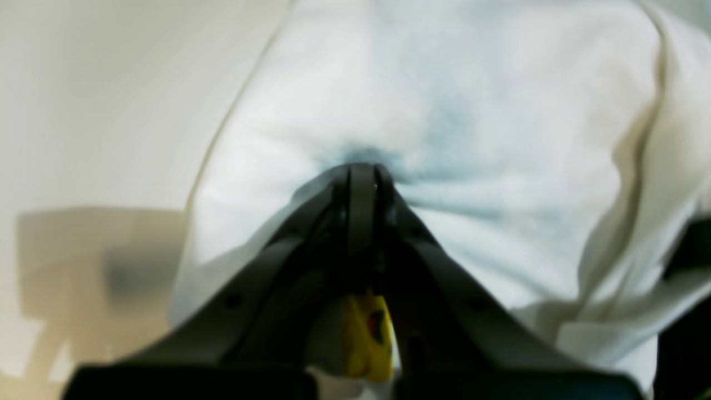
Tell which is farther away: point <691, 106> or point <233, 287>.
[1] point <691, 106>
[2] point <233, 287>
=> 1
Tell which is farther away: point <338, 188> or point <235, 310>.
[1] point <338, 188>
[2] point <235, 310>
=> 1
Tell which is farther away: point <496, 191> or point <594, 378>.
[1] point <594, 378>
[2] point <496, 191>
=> 2
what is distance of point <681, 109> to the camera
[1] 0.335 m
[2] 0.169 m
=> 2
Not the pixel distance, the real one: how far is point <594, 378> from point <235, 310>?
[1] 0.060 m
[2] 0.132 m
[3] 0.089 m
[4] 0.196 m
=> 1
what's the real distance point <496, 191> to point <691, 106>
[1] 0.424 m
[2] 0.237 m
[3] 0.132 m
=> 3
